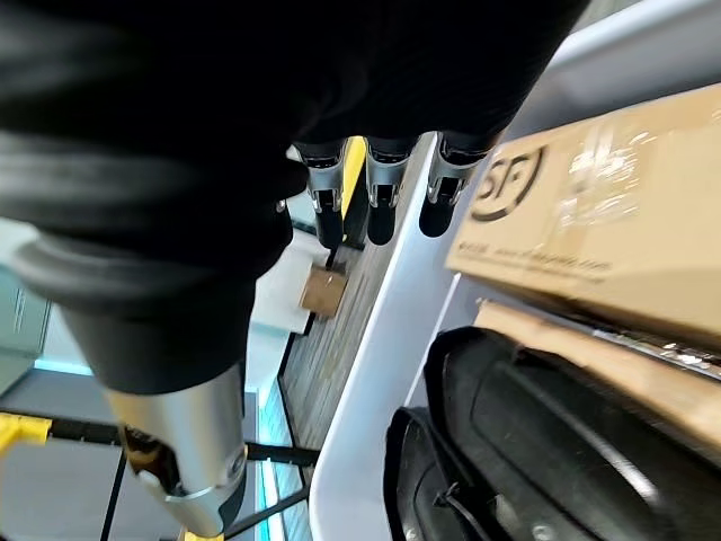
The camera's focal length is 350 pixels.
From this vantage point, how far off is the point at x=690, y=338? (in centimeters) approximately 17 centimeters
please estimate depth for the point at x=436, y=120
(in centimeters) approximately 9 centimeters
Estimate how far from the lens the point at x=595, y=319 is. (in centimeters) approximately 23 centimeters
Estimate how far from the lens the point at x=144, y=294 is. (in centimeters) approximately 6 centimeters
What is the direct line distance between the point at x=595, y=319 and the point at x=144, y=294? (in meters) approximately 0.26 meters
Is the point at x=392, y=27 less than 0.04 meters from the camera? no
